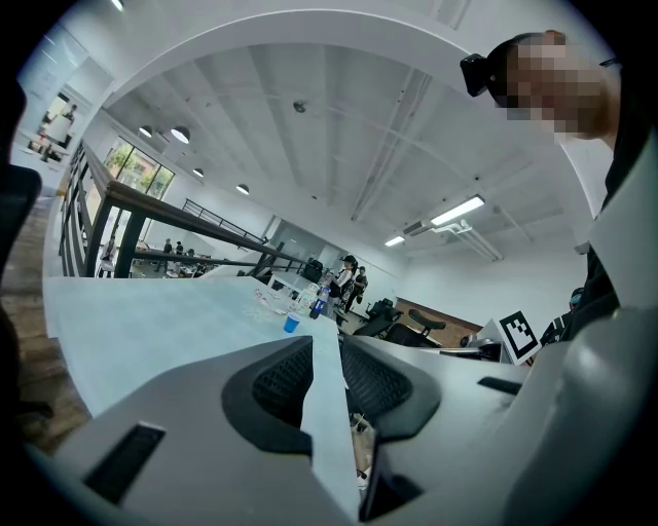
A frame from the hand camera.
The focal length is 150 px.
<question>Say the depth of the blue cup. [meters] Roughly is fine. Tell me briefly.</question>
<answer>Somewhere near 0.7 meters.</answer>
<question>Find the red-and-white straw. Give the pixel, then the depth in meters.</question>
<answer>I can't find the red-and-white straw in this picture.</answer>
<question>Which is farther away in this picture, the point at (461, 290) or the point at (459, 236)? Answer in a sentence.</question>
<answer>The point at (461, 290) is deeper.</answer>
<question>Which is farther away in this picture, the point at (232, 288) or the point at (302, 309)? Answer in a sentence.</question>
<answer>The point at (302, 309) lies farther out.</answer>
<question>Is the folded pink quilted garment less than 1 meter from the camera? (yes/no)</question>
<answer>I can't see the folded pink quilted garment here.</answer>
